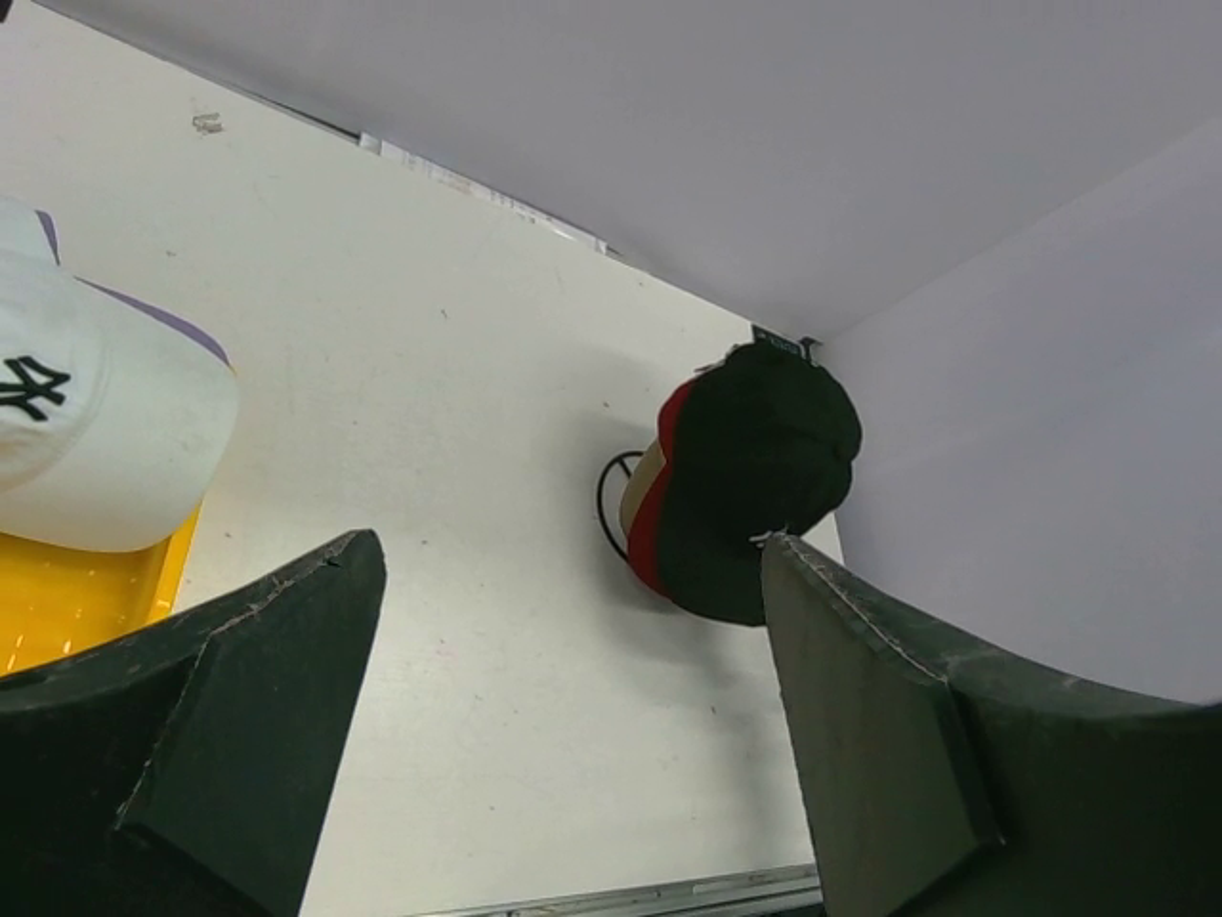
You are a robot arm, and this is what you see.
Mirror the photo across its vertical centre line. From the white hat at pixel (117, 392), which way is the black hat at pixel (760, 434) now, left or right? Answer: left
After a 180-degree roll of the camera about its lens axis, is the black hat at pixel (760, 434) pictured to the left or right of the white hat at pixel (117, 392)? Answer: left
